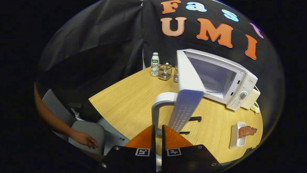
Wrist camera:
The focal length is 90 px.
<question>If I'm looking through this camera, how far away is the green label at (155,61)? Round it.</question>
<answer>0.58 meters</answer>
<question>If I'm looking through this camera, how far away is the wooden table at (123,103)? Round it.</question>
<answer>0.41 meters</answer>
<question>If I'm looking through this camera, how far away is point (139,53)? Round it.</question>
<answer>1.00 meters</answer>
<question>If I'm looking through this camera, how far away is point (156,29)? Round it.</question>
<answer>0.79 meters</answer>
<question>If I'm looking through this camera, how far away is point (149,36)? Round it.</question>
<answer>0.89 meters</answer>
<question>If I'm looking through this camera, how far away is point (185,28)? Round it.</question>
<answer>0.62 meters</answer>
